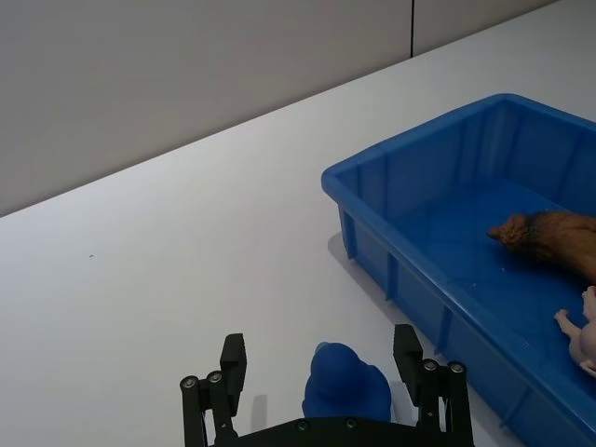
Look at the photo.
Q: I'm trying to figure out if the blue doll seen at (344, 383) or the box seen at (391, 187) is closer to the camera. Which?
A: The blue doll.
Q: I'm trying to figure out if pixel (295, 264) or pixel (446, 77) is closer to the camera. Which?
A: Pixel (295, 264).
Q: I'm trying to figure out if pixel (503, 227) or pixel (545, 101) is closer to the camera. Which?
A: Pixel (503, 227).
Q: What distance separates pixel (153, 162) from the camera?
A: It's about 0.421 m away.
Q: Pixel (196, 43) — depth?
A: I'd estimate 0.403 m.
